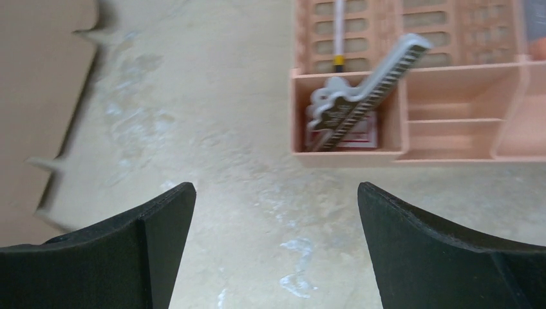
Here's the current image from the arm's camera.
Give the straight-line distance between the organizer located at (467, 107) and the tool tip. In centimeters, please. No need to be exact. Looks like 22 cm.
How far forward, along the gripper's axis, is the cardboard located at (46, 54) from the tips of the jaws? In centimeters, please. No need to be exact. The cardboard located at (46, 54): 27 cm.
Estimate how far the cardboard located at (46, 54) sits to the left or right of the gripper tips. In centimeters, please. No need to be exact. That's 32 cm to the left.
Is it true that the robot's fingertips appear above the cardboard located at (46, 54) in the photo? No.
